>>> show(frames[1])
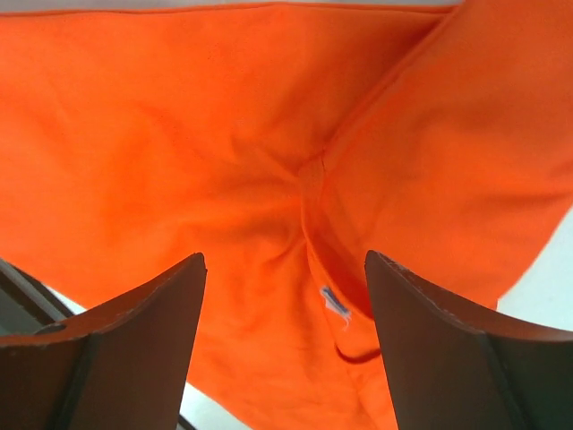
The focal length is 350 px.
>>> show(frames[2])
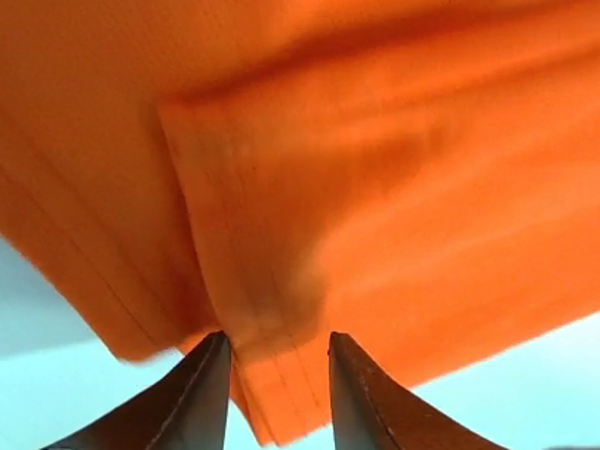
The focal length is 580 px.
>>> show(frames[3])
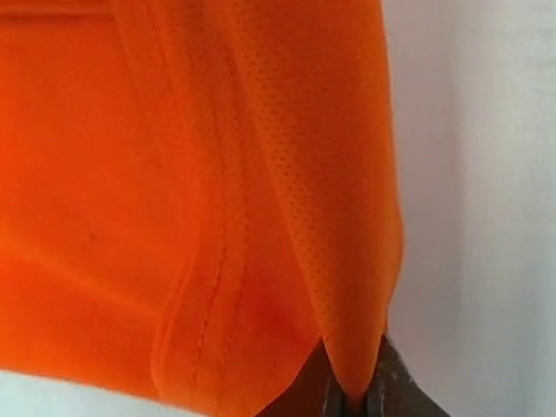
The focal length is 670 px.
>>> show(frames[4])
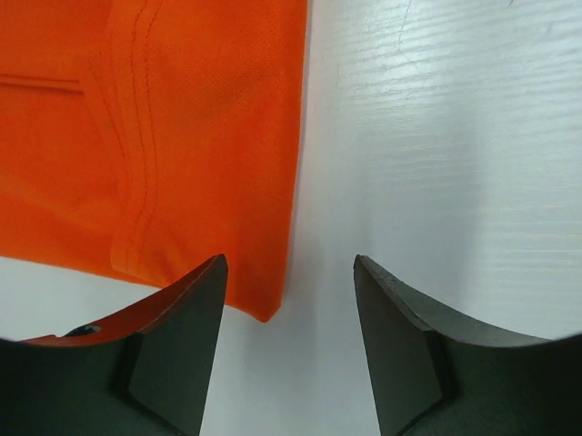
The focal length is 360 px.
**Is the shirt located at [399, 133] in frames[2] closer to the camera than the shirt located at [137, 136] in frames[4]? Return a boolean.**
True

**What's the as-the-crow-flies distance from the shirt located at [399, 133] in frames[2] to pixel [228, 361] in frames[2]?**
0.065 meters.

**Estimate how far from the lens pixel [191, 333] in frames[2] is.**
0.142 meters.

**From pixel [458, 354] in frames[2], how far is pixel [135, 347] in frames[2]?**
0.098 meters.

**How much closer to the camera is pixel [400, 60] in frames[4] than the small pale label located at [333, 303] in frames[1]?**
0.090 meters.

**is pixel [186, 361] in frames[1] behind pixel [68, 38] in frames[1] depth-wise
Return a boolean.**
False

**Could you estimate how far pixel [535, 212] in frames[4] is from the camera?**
0.147 meters.

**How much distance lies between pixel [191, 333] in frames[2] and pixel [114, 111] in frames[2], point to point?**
0.061 meters.

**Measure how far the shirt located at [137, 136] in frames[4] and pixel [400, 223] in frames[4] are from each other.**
0.137 meters.

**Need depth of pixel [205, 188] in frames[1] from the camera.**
0.224 meters.

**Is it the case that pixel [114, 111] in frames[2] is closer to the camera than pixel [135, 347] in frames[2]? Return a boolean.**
True

